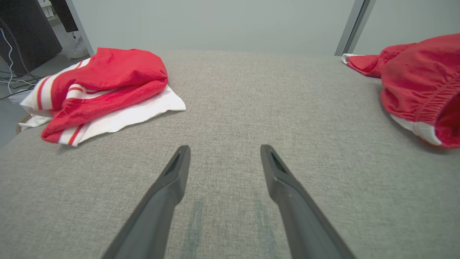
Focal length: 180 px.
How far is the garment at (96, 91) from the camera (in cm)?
21.7
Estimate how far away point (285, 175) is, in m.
0.079
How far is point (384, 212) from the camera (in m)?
0.132
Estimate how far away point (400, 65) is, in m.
0.205
